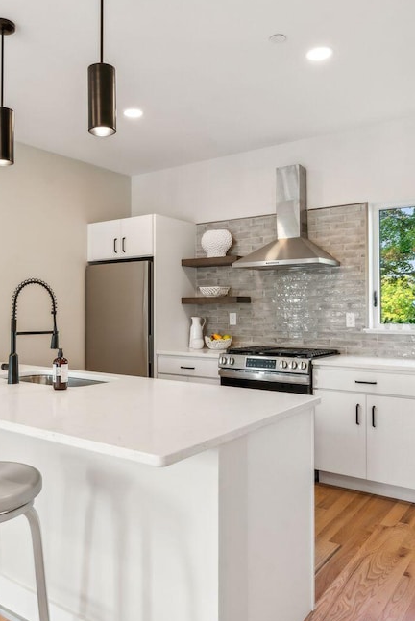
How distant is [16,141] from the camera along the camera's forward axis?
13.1ft

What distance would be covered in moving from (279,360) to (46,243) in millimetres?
2134

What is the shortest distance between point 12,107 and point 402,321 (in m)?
3.09

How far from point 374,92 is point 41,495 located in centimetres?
295

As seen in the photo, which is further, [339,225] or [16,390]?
[339,225]

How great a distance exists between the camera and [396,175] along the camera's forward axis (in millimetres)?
3801

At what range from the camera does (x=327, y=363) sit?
3508 mm

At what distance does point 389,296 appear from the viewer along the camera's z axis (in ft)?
13.0

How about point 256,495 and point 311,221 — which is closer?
point 256,495

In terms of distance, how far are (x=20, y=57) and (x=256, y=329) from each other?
2.72 m

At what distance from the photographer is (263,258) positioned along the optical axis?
393 centimetres

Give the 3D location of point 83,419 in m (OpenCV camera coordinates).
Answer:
(-0.36, 0.32, 1.48)

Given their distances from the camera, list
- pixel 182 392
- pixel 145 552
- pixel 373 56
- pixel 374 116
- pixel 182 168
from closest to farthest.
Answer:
pixel 145 552 < pixel 182 392 < pixel 373 56 < pixel 374 116 < pixel 182 168

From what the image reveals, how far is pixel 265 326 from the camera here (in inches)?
174

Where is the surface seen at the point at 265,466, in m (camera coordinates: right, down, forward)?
(0.18, 0.50, 1.69)

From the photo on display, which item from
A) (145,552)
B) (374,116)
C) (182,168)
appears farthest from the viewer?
(182,168)

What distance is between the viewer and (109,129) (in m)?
1.88

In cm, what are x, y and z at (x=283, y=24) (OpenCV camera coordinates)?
(36, -135, 248)

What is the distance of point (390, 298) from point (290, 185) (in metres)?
1.14

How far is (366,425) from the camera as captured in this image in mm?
3380

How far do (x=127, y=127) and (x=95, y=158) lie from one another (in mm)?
838

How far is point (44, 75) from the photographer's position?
2.91m

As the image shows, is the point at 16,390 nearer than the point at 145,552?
No
